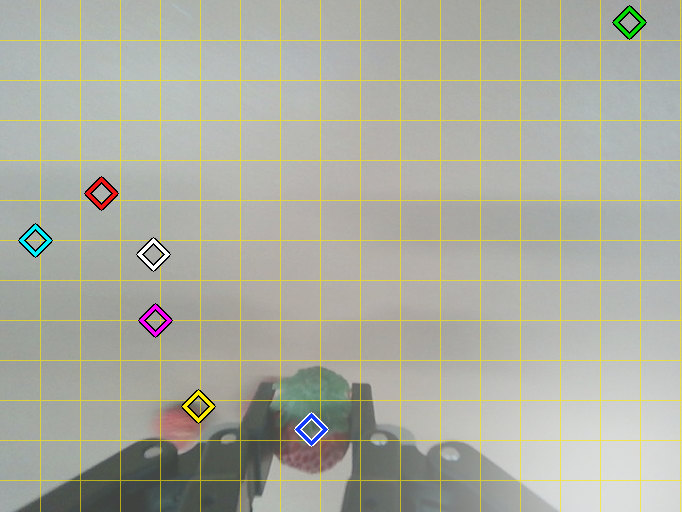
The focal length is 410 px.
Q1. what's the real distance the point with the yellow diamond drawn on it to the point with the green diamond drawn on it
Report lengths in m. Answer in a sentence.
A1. I get 0.36 m.

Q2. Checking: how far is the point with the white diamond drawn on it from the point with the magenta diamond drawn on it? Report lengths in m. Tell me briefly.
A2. About 0.05 m.

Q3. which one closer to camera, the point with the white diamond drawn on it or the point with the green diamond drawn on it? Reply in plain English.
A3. Should be the point with the green diamond drawn on it.

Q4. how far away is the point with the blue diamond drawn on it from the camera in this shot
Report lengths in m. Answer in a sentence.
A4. Its depth is about 0.12 m.

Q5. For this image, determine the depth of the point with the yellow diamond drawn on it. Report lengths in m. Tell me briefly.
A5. 0.30 m or so.

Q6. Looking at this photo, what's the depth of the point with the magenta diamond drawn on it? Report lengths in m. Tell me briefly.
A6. Looks like 0.29 m.

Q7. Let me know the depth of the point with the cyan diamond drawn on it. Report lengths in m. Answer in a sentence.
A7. Its depth is about 0.27 m.

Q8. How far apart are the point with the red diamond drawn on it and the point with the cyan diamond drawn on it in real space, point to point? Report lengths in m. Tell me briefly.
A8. Roughly 0.06 m.

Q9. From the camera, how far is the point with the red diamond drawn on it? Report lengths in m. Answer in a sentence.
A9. I'd say 0.26 m.

